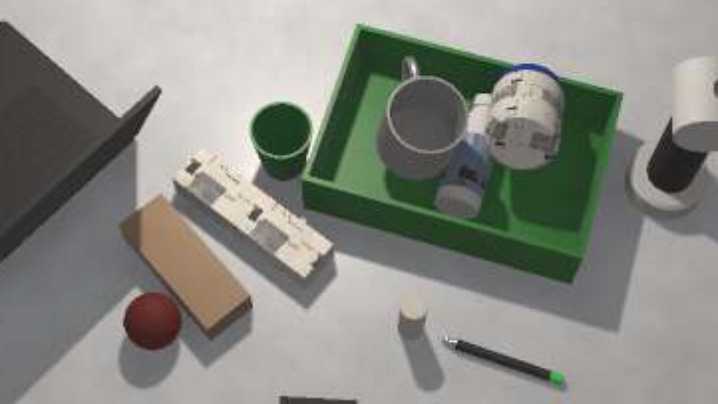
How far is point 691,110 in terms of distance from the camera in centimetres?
121.2

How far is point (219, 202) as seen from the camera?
4.464ft

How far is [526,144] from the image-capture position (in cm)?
131.9

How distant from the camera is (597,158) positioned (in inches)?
55.89

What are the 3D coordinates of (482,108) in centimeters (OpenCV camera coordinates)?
(13.6, -10.3, 140.3)

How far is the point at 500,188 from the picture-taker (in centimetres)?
140.7

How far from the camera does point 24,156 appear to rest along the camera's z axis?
1.404 m

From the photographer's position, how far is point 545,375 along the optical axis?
1.313 m

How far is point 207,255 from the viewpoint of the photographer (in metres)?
1.332

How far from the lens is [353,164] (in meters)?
1.416
